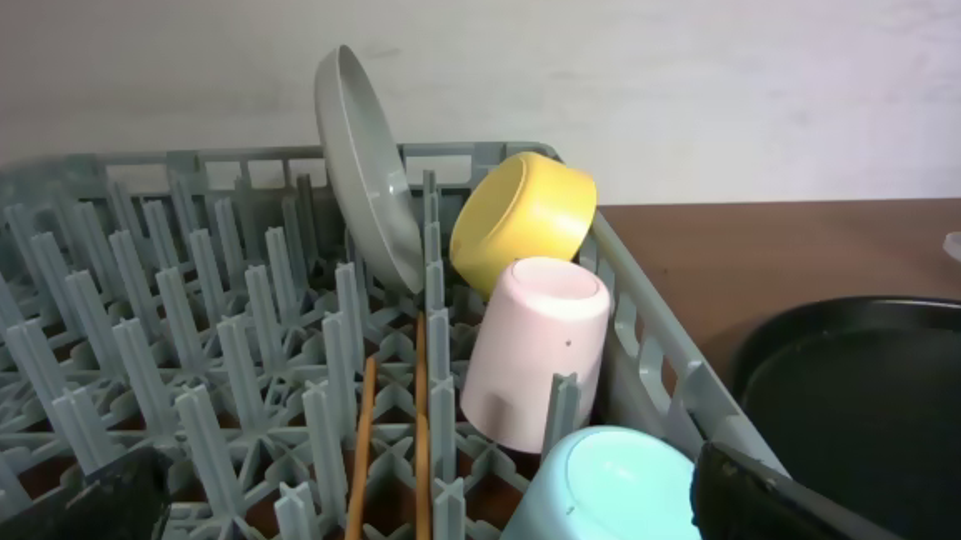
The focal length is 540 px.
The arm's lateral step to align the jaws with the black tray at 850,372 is 283 millimetres right.
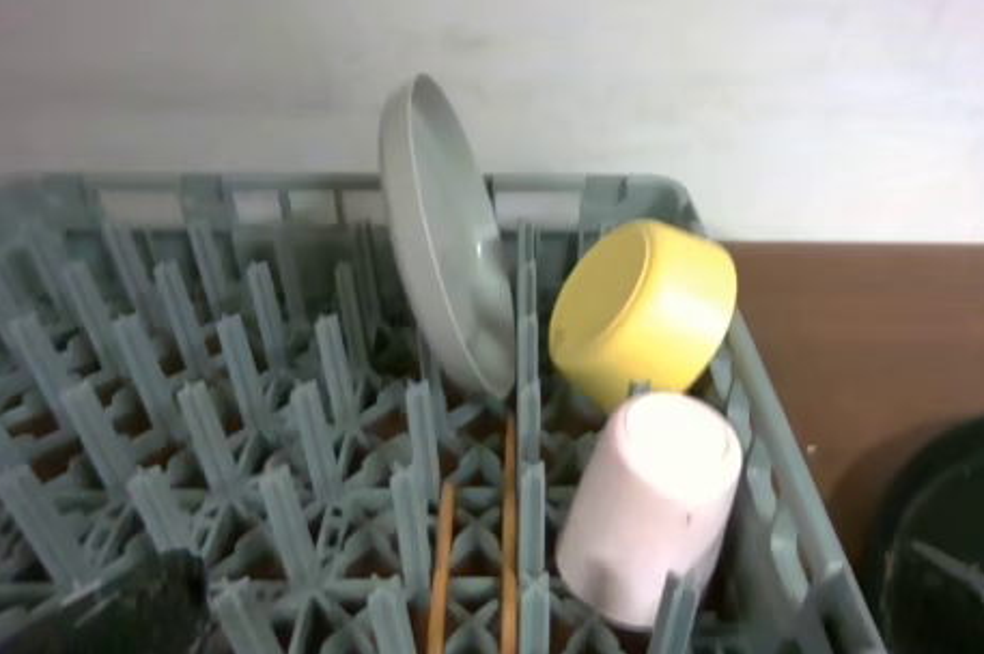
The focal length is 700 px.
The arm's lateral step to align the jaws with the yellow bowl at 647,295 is 49 millimetres right.
